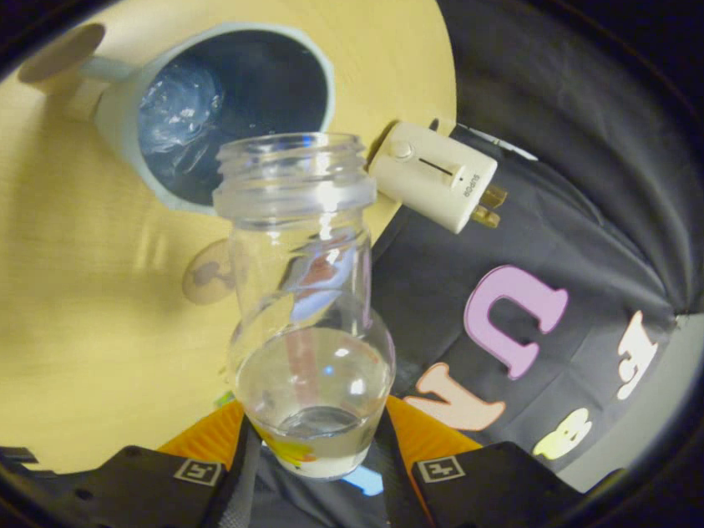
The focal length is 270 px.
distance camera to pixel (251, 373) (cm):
8.0
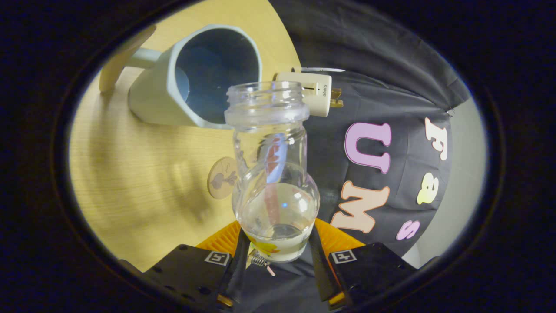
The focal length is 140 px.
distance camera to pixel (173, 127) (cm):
14.3
